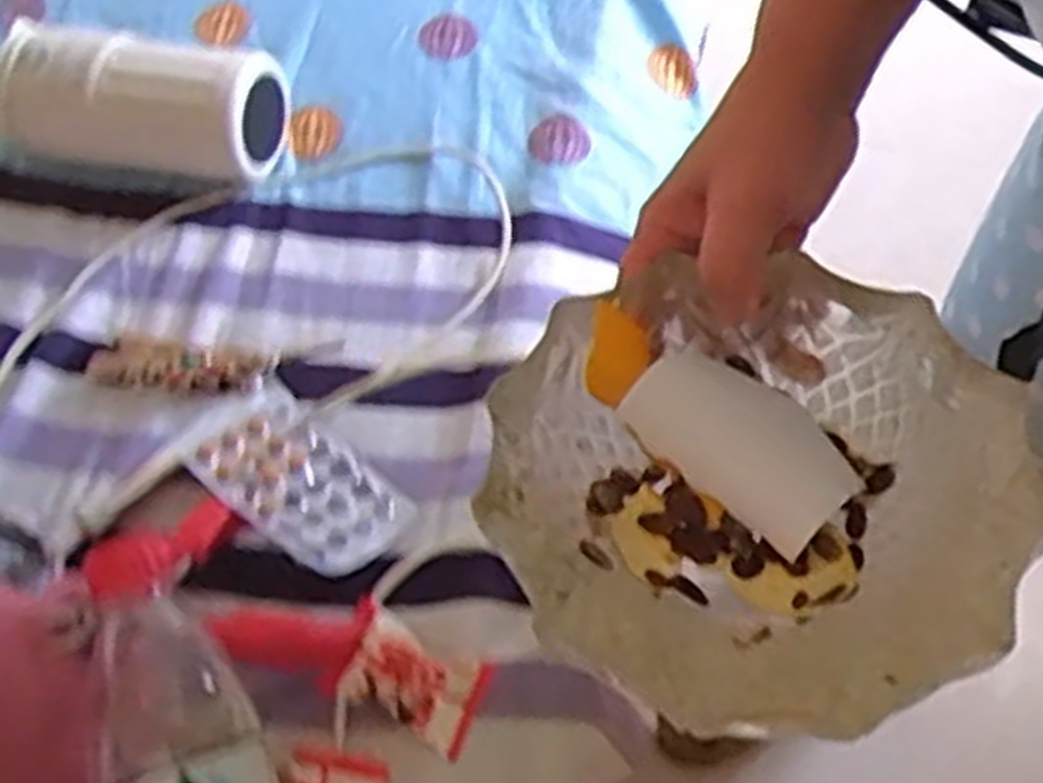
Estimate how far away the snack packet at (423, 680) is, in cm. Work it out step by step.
Endpoints: (352, 654), (478, 709)
Real span ≈ 5.6 cm
Span in the image = √((478 - 352)² + (709 - 654)²) = 137 px
Focal length ≈ 1130 px
Depth = focal length × real span / span in the image = 1130 × 5.6 / 137 = 46.2 cm
